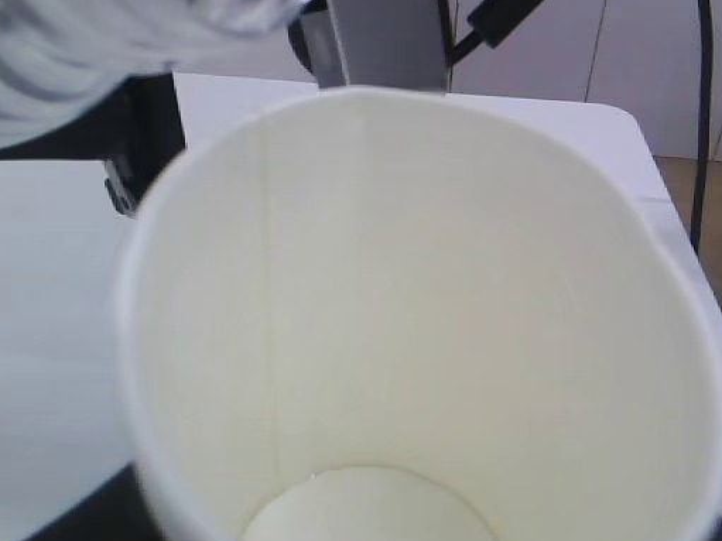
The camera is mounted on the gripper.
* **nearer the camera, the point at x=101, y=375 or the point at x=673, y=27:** The point at x=101, y=375
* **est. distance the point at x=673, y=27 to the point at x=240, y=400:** 1.91 m
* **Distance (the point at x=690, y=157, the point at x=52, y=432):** 2.01 m
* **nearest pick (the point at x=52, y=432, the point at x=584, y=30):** The point at x=52, y=432
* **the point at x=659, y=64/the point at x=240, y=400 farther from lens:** The point at x=659, y=64
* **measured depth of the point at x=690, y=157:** 1.93 m
